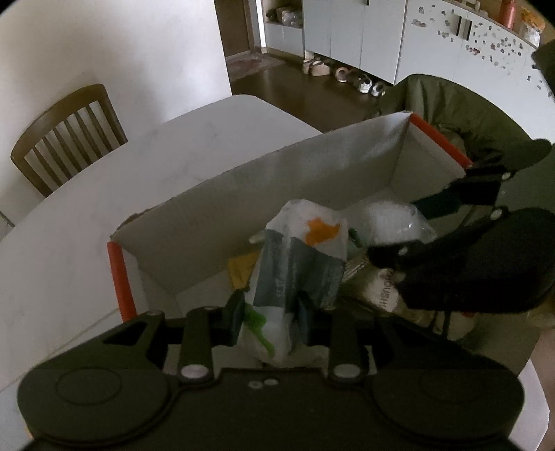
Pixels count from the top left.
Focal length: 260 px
Q1. Taking the open white cardboard box near (208, 215) as the reference, how far behind it is the white table near (87, 208) in depth, in cm?
A1. 12.5

Q2. how far away is the white table near (87, 208) from the open white cardboard box near (208, 215)
Use cm.
A2. 26.1

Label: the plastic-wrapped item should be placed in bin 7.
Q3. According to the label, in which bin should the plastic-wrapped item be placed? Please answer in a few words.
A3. In bin 7.

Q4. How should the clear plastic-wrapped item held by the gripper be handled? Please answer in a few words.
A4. Grip gently; avoid tearing the plastic.

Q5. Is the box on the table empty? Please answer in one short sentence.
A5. No, the box contains several items.

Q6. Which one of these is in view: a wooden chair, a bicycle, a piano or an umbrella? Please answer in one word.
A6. Chair

